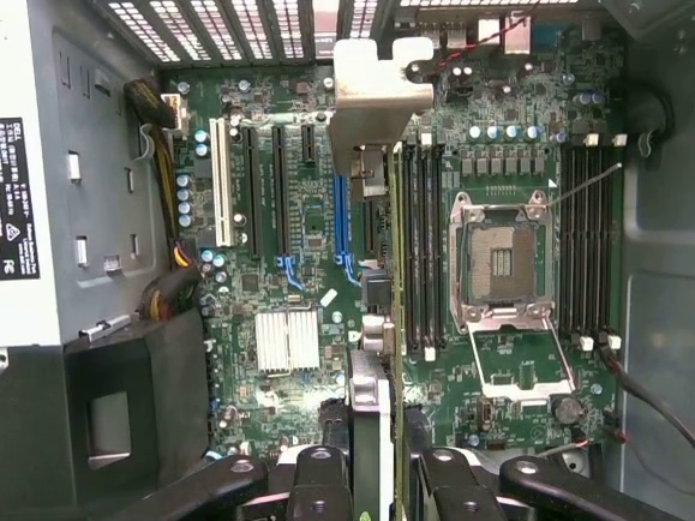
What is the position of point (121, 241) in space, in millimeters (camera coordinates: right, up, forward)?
(-126, 10, 262)

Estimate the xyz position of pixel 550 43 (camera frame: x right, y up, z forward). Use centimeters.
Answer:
(14.3, 15.3, 33.7)

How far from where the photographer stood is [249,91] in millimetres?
332

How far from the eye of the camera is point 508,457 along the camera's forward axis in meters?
0.357

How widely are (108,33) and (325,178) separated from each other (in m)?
0.154

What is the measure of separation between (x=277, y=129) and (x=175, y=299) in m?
0.135

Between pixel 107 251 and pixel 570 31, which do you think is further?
pixel 570 31

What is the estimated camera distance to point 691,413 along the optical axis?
285 mm

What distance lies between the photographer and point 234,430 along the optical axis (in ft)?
1.134

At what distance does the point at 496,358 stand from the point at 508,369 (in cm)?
1.3

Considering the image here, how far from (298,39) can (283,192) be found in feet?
0.325

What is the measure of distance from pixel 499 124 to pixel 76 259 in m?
0.282

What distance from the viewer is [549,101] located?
0.341 meters

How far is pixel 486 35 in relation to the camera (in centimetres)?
30.9

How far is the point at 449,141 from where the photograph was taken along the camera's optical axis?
13.36 inches

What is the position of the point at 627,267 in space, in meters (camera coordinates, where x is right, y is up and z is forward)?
(0.206, -0.005, 0.346)

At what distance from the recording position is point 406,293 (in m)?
0.343

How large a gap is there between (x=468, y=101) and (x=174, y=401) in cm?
27.5

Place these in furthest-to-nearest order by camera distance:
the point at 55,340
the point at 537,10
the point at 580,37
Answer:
the point at 580,37, the point at 537,10, the point at 55,340

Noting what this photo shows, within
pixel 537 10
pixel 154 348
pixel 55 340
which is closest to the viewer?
pixel 55 340

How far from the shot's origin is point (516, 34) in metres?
0.308

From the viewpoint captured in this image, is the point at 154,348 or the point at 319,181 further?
the point at 319,181
